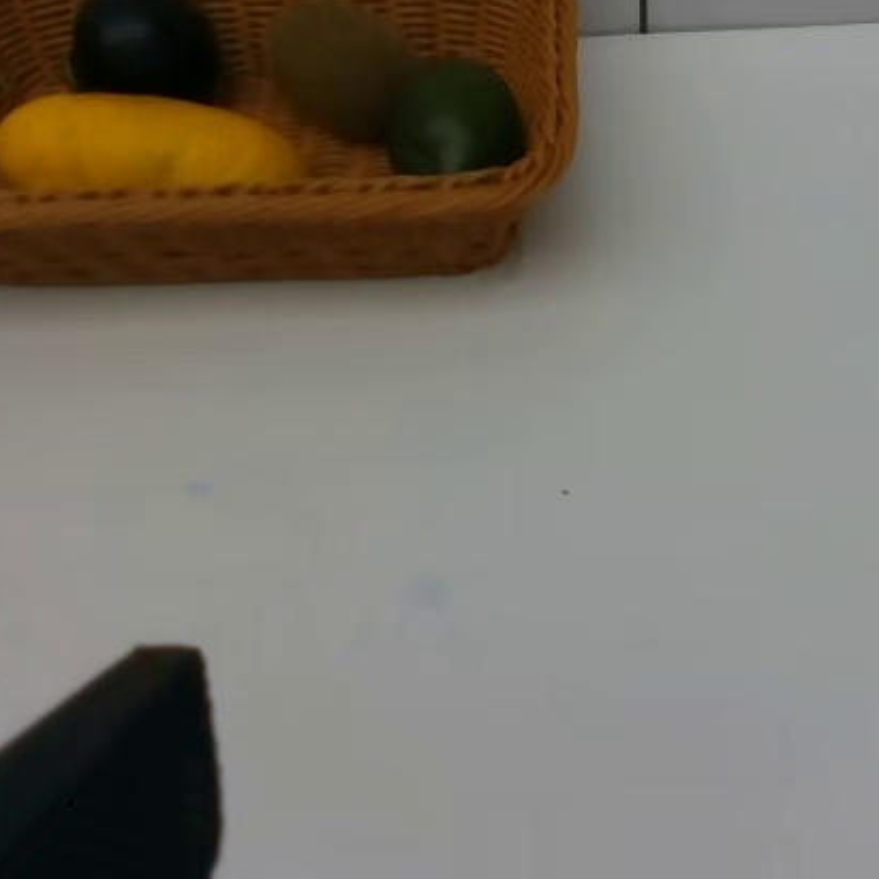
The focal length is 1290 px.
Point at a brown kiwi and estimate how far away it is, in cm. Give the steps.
Position in the image: (341, 60)
Edges: (310, 121), (358, 7)
Apparent span = sqrt((358 - 310)^2 + (121 - 7)^2) = 124 px
Actual span ≈ 5.3 cm
Depth = focal length * actual span / apparent span = 1290 * 5.3 / 124 = 55.1 cm
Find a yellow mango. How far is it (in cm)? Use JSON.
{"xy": [60, 142], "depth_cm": 48.7}
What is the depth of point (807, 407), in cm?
46.2
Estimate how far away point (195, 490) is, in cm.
44.5
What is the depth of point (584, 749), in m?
0.371
